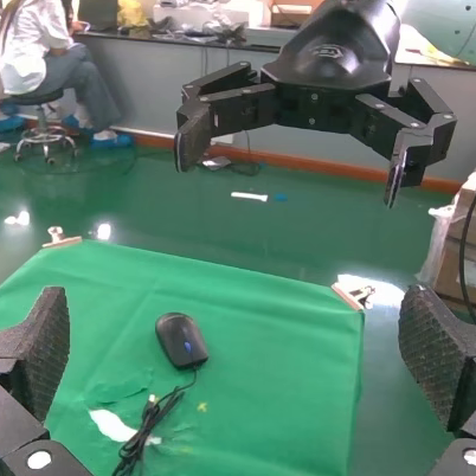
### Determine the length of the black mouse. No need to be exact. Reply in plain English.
The length of the black mouse is about 88mm.

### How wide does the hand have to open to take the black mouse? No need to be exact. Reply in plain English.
The black mouse is approximately 58mm in width.

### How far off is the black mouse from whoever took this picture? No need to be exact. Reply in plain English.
The black mouse has a depth from the camera of 722mm.

